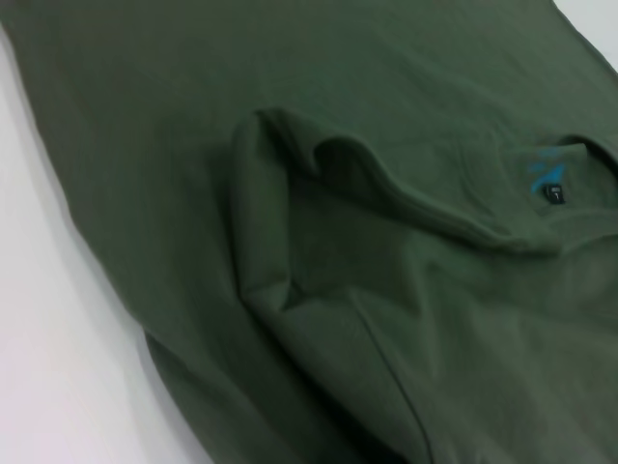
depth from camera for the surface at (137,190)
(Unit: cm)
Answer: 23.9
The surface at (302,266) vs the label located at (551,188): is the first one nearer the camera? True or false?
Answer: true
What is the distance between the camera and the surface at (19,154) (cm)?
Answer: 22.5
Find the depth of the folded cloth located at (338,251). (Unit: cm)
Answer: 26.5
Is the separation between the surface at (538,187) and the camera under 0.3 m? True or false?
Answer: false
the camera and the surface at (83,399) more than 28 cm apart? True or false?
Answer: false
